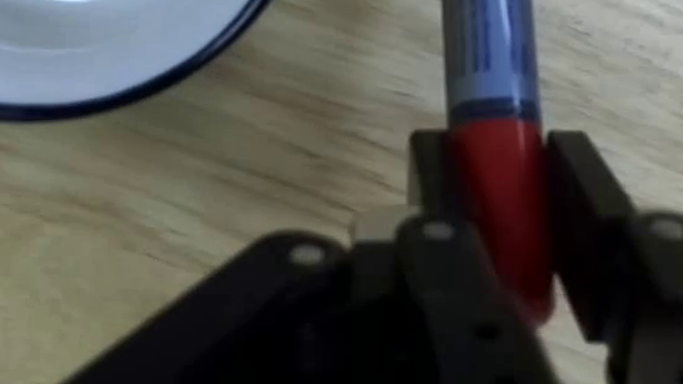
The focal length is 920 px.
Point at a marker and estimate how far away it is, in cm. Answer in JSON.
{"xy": [488, 13], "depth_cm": 17.7}
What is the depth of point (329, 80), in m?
0.246
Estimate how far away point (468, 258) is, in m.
0.120
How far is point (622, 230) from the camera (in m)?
0.130
